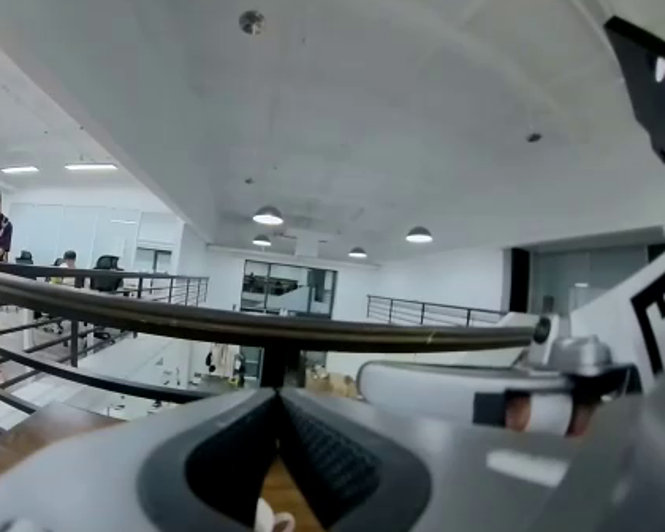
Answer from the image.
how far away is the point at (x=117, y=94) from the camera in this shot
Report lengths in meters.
1.13

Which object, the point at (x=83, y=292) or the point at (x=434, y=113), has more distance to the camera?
point at (x=434, y=113)

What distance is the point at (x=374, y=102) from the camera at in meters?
2.79

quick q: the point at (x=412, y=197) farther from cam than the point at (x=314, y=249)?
no

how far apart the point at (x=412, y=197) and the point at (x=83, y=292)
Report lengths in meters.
5.16

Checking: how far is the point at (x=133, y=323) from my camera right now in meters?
0.40

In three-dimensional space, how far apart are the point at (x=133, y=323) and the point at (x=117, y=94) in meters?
2.05

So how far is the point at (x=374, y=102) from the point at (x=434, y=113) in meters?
0.83

